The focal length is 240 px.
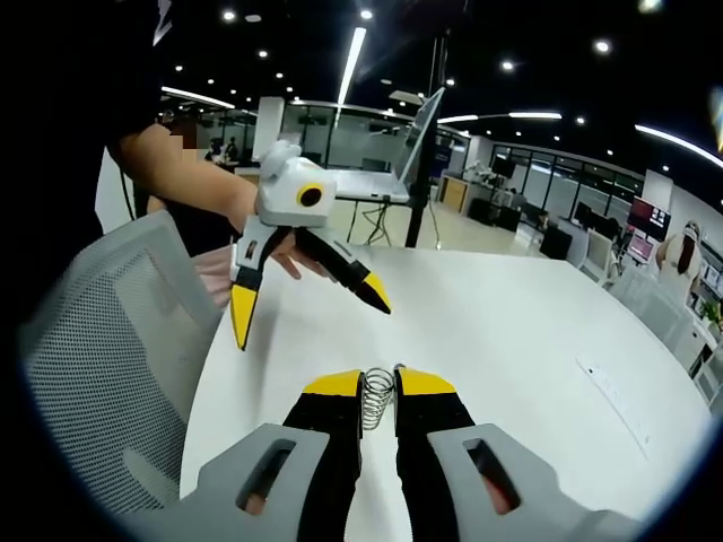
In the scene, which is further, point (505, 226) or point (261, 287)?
point (505, 226)

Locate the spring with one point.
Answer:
[377, 392]

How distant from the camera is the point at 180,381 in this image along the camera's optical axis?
0.18 metres

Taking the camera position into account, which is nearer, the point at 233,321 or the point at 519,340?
the point at 233,321

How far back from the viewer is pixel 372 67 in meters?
3.50

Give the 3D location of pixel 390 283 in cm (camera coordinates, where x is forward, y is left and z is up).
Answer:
(45.4, -3.7, -3.1)

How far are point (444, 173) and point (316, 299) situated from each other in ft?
19.04

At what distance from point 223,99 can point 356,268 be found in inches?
278.87

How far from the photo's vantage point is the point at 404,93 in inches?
164.62

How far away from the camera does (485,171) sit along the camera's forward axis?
483.7cm

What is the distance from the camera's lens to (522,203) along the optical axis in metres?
4.86

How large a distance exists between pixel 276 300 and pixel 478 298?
378 millimetres

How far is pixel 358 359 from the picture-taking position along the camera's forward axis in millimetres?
278

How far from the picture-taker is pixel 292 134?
5.13 metres

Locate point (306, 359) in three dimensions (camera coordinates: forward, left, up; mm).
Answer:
(265, 77, -110)

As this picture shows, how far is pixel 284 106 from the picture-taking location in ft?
15.72

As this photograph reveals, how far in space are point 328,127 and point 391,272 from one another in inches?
233.89
